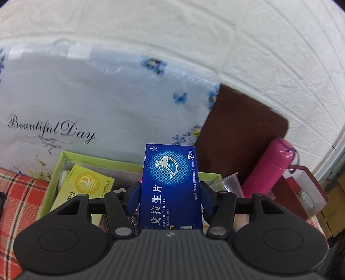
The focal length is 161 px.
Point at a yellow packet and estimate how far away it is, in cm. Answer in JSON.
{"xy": [86, 185], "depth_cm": 19.2}
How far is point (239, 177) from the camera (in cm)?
34.3
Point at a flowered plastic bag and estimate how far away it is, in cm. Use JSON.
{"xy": [86, 103], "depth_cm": 18.2}
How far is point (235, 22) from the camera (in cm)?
16.0
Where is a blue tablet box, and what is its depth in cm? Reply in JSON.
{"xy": [171, 185], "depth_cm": 14.0}
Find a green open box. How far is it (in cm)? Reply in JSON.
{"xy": [62, 166], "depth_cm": 20.6}
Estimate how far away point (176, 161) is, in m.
0.157
